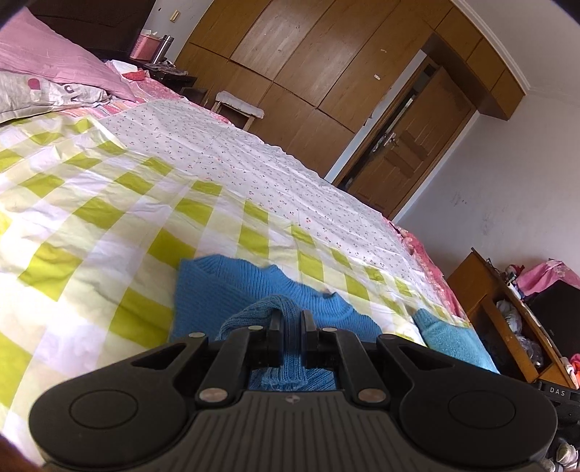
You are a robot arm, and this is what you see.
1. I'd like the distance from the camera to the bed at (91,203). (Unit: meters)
0.272 m.
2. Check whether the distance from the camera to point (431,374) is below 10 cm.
Yes.
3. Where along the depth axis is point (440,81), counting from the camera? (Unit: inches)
85.1 in.
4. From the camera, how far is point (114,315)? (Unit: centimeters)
20.2 cm.
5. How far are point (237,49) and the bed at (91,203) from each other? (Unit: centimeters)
210.5 cm.
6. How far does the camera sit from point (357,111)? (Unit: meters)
2.025 m.
